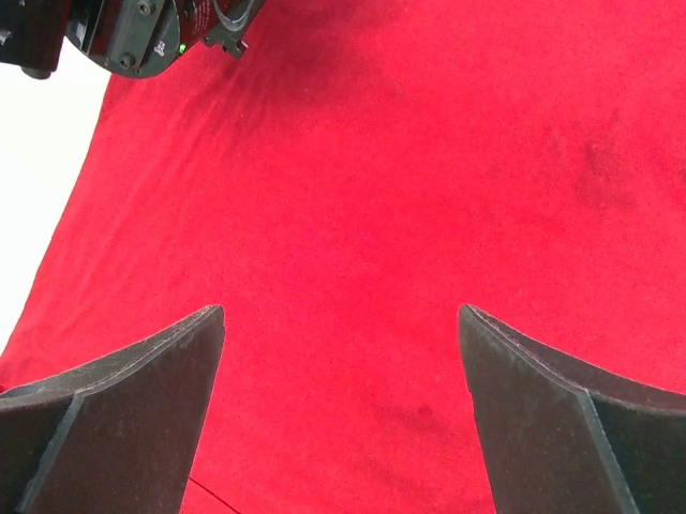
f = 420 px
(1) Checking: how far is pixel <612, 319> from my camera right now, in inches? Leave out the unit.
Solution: 9.3
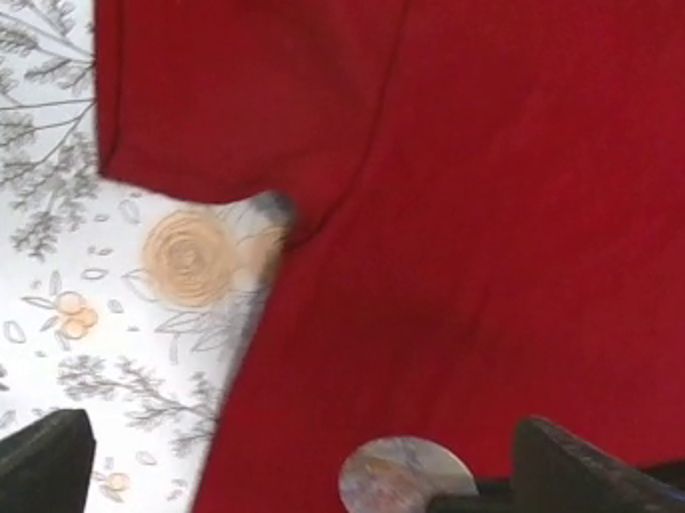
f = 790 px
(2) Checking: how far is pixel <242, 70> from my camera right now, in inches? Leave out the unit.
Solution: 12.9
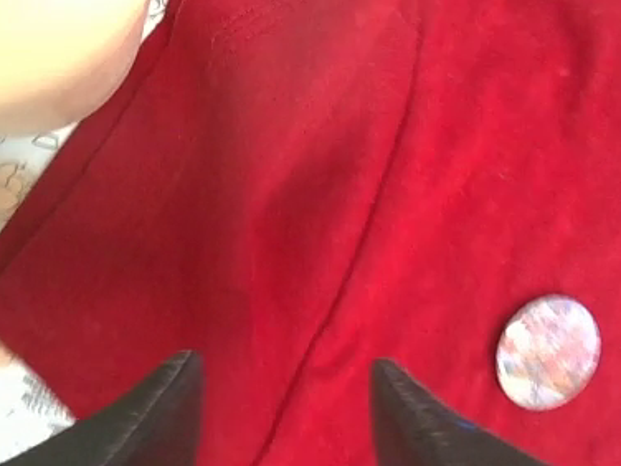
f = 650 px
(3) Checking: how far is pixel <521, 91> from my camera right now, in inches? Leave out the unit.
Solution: 9.1
